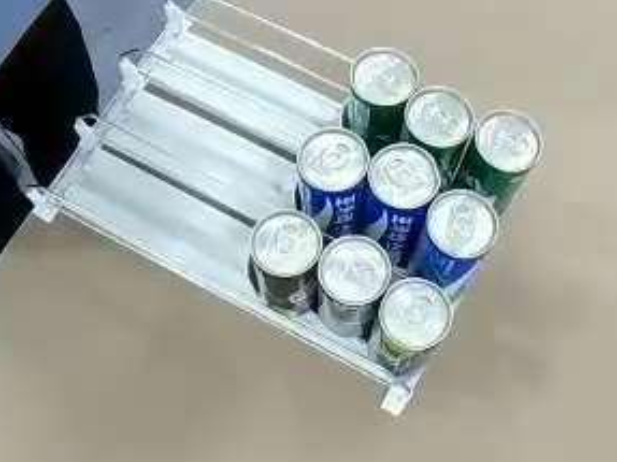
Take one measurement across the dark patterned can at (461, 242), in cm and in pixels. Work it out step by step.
Actual span ~ 4.5 cm
Opposite edges: (426, 222), (482, 254)
Span in the image = sqrt((482 - 426)**2 + (254 - 222)**2) = 64 px
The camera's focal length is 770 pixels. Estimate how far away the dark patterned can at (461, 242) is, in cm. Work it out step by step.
Distance = focal length * actual span / span in the image = 770 * 4.5 / 64 = 54.1 cm
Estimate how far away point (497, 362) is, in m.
0.661
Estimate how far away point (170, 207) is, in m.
0.680
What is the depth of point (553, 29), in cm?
73.3
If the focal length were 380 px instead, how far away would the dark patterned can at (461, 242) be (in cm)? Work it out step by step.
Distance = focal length * actual span / span in the image = 380 * 4.5 / 64 = 26.7 cm
